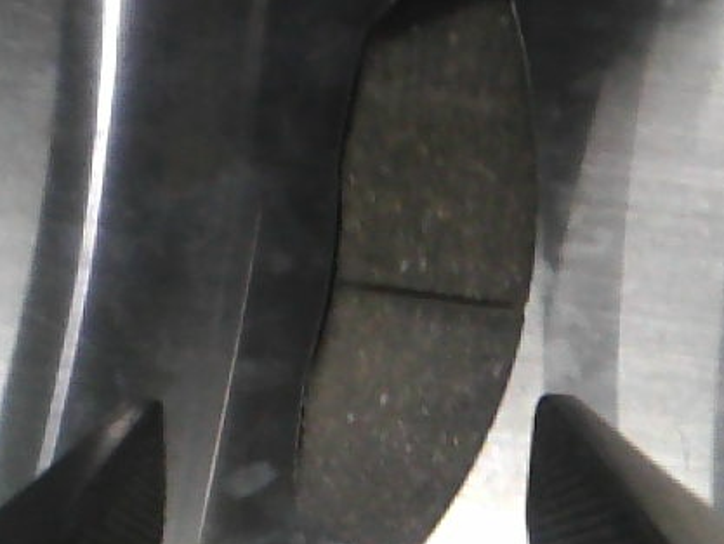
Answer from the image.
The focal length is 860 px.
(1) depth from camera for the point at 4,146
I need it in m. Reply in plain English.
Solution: Roughly 0.169 metres from the viewpoint.
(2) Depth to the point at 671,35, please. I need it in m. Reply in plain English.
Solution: That's 0.162 metres.
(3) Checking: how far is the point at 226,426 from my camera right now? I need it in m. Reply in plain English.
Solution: It's 0.185 metres away.
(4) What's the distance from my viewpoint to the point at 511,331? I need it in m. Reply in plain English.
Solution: 0.154 metres.
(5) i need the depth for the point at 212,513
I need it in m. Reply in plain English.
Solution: 0.191 metres.
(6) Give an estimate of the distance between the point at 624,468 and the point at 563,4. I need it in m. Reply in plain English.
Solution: approx 0.095 metres
